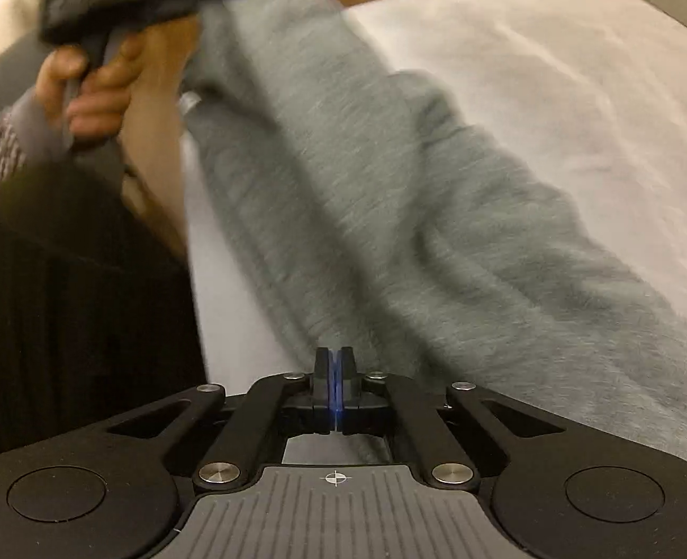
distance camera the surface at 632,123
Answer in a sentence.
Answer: In camera coordinates, the surface at 632,123 has a depth of 0.238m.
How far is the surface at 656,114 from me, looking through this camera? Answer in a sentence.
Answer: The camera sees the surface at 656,114 at a depth of 0.239m.
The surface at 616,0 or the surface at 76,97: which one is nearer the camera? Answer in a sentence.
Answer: Comparing the surface at 616,0 and the surface at 76,97, the smaller distance from the camera belongs to the surface at 76,97.
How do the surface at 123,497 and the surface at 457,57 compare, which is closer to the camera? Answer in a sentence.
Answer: Comparing the surface at 123,497 and the surface at 457,57, the smaller distance from the camera belongs to the surface at 123,497.
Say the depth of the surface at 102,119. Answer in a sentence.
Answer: The range from the camera to the surface at 102,119 is 0.237m.
